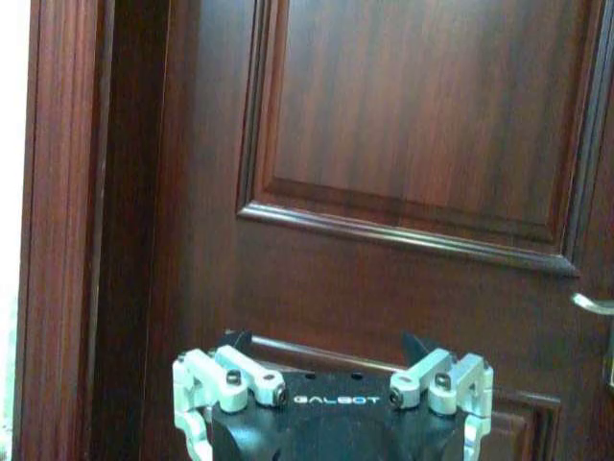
Find the depth of the spot at pixel [197, 163].
Answer: Close to 421 millimetres.
Where along the depth axis is the spot at pixel [11, 177], counting from the camera?
Answer: The depth is 354 millimetres.
If I'm looking through this camera, how far away is the spot at pixel [550, 136]?
Answer: About 389 millimetres.
